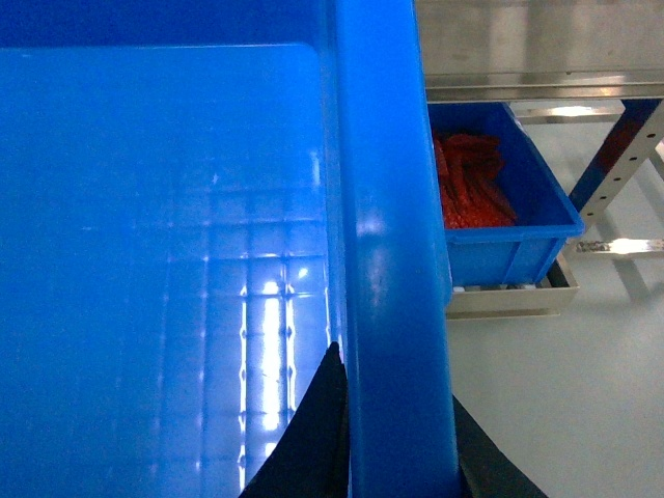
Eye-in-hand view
depth of the surface at column 233, row 480
[inches] Digits only. 7.8
From the camera, how far is the surface at column 59, row 406? [inches] Digits only. 8.2
Along the viewing direction, how far away is the surface at column 303, row 59? [inches] Digits only. 10.3
